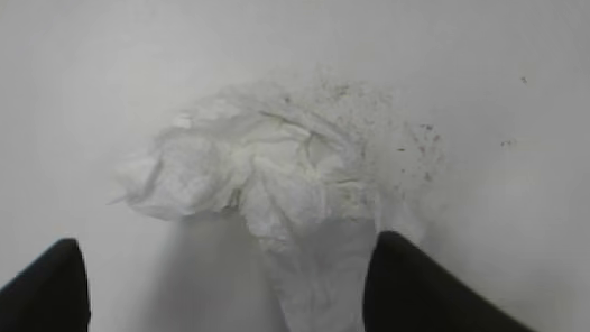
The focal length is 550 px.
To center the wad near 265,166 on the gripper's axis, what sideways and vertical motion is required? The offset is 1.3 centimeters to the right and 0.3 centimeters up.
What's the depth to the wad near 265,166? Around 17.0 centimeters.
